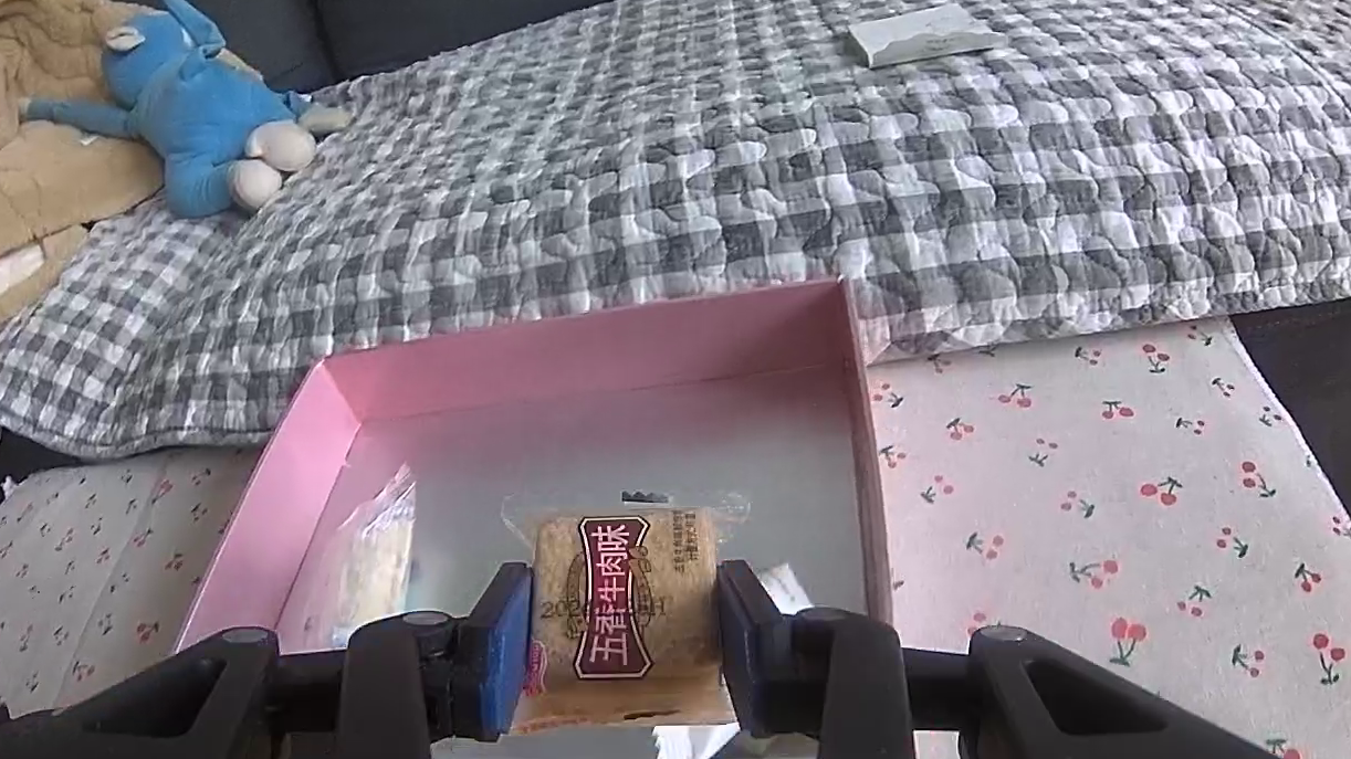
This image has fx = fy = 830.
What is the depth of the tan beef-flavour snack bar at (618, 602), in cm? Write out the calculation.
Actual span ~ 3.5 cm
Endpoints: (614, 512), (624, 721)
Apparent span = sqrt((624 - 614)**2 + (721 - 512)**2) = 209 px
Depth = focal length * actual span / apparent span = 830 * 3.5 / 209 = 13.9 cm
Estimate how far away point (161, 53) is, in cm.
70.0
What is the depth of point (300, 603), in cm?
32.8
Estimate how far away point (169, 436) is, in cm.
43.3
